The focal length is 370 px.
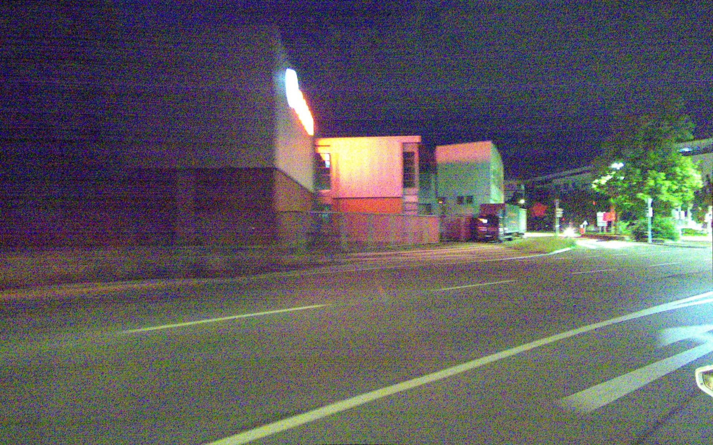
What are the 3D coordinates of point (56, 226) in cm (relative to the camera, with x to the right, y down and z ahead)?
(-1601, 5, 1931)

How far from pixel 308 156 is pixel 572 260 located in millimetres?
22904

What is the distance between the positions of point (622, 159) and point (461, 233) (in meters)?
19.9

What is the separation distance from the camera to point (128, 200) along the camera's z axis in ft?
63.3

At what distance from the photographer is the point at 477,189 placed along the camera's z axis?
45023 mm

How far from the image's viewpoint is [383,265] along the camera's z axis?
1191 cm

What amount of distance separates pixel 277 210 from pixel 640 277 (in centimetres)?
1544

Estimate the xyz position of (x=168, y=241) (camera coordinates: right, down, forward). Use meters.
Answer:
(-8.19, 0.66, 15.71)

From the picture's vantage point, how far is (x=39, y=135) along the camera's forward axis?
13.8 m

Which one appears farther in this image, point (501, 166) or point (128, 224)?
point (501, 166)

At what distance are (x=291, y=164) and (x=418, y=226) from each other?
10834 mm

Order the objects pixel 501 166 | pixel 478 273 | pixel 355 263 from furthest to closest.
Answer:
pixel 501 166 > pixel 355 263 > pixel 478 273

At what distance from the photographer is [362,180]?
34095mm

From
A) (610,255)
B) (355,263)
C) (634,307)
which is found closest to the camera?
(634,307)

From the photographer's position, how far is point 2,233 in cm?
1936

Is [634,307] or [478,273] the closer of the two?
[634,307]

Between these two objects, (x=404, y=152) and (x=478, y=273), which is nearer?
(x=478, y=273)

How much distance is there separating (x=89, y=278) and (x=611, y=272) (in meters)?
13.9

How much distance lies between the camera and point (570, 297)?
7329 mm

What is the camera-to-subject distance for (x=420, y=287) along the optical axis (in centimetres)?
803

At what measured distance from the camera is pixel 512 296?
7.31 meters

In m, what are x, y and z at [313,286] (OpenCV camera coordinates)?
(-0.99, 1.29, 7.95)

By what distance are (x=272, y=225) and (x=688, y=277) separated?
16.6 metres
